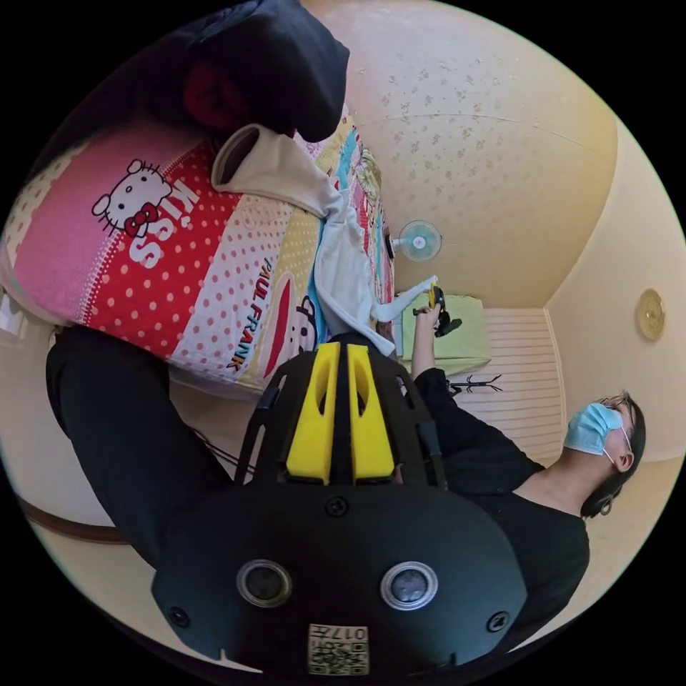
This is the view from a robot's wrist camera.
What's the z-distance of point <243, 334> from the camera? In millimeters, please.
approximately 255 millimeters
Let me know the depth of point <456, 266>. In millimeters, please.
approximately 1990 millimeters
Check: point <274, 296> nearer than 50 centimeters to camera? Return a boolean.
true
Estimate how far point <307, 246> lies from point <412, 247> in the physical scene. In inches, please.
approximately 57.4 inches
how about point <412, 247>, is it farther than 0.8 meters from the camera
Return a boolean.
true
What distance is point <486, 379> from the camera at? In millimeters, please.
approximately 2303 millimeters
